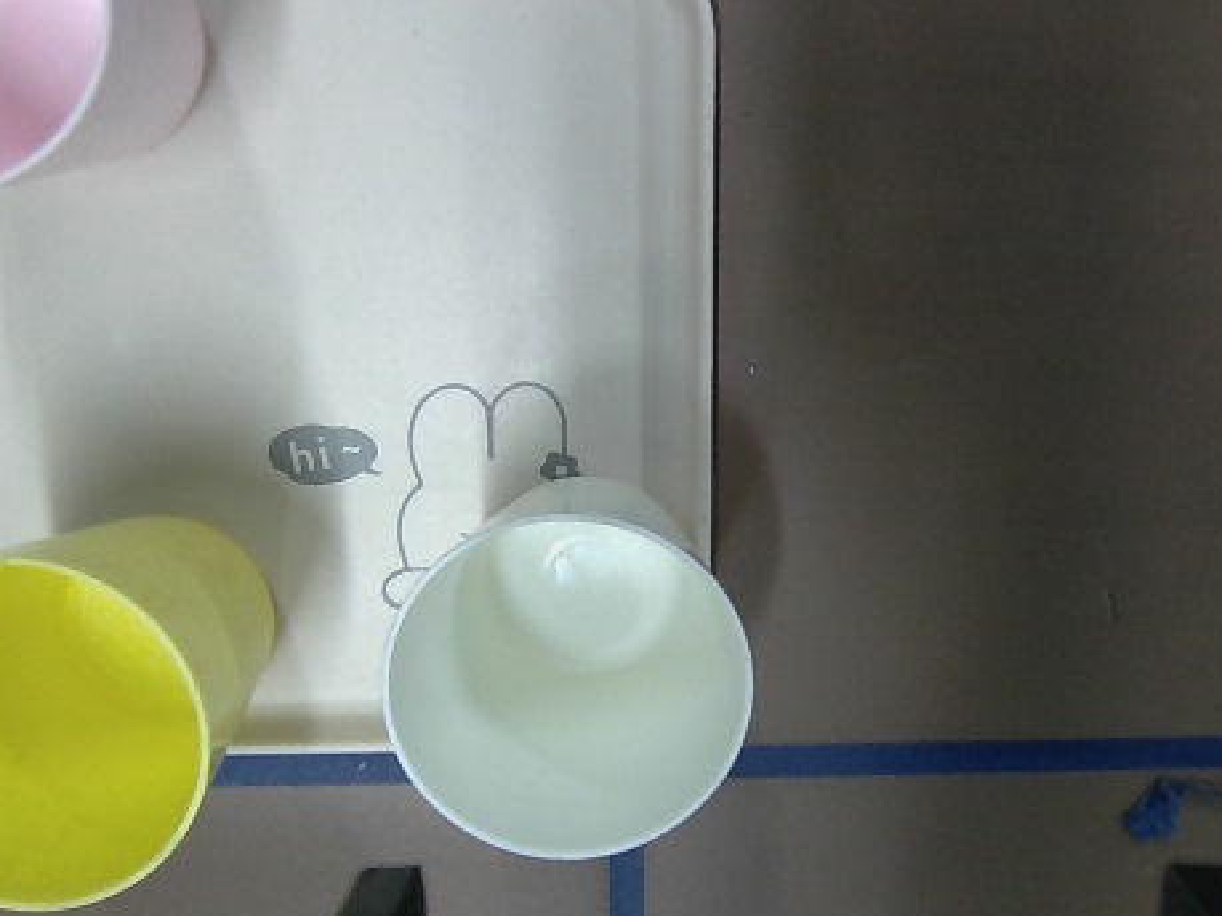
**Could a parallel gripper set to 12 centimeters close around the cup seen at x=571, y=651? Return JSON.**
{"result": true}

